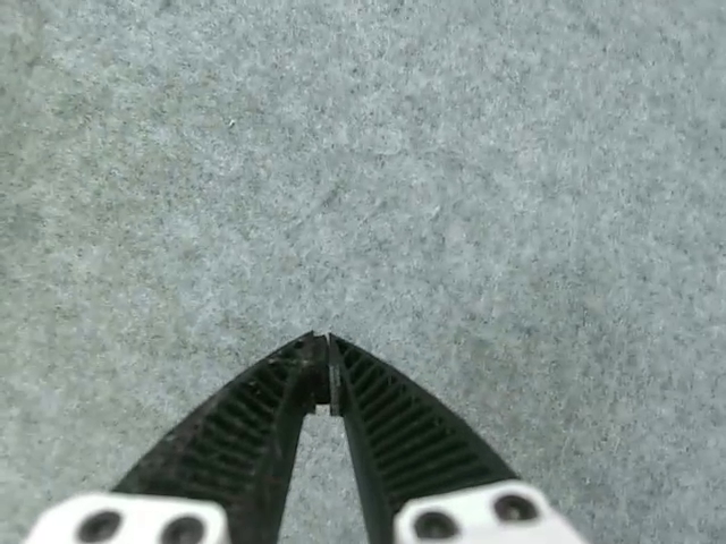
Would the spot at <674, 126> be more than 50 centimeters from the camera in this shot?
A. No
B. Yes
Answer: A. No
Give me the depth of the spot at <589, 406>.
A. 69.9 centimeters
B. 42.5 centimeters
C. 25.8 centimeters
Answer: C. 25.8 centimeters
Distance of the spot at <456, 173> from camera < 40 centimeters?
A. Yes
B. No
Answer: A. Yes
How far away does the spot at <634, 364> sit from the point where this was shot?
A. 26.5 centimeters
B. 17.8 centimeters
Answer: A. 26.5 centimeters
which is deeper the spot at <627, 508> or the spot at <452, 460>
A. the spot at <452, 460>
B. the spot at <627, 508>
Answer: B. the spot at <627, 508>
